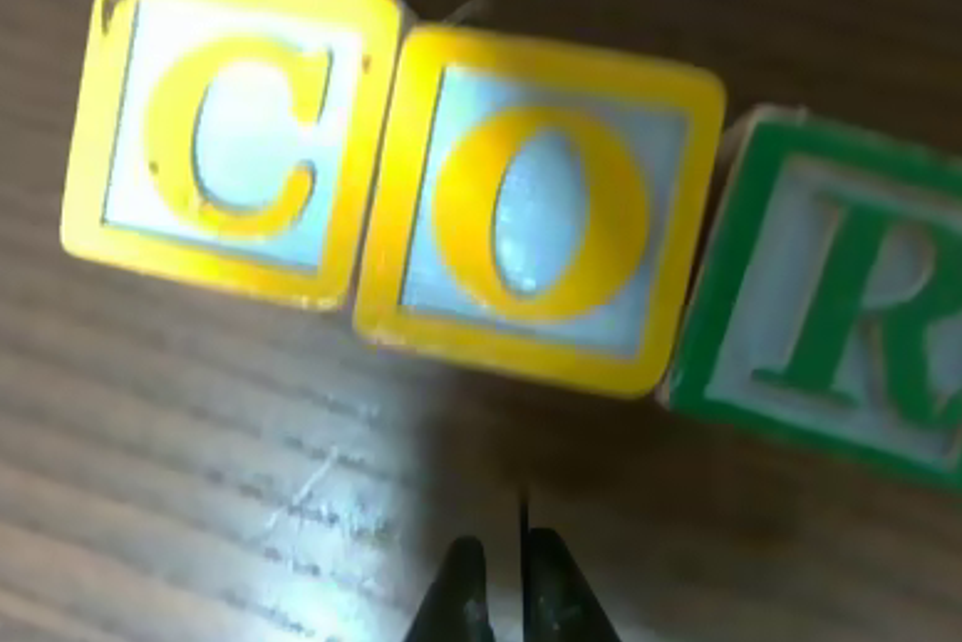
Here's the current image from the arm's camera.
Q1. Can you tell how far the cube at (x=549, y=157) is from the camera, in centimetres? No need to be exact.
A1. 7 centimetres.

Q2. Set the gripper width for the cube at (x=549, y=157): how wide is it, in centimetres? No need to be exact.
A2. 3 centimetres.

